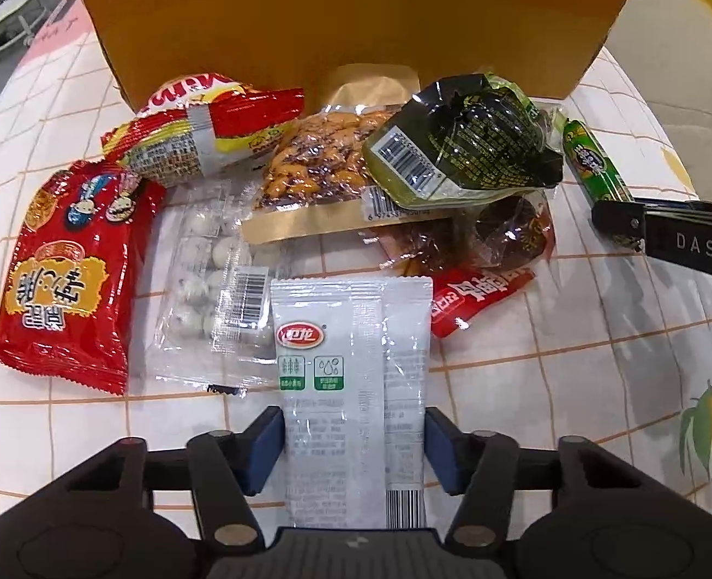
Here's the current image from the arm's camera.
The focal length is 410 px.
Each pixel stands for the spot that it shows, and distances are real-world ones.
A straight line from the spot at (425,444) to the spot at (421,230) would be 9 centimeters long.
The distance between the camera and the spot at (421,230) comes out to 18 centimeters.
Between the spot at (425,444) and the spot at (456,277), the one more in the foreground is the spot at (425,444).
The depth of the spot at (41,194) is 17 centimeters.
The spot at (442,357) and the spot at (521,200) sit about 8 centimeters from each other.
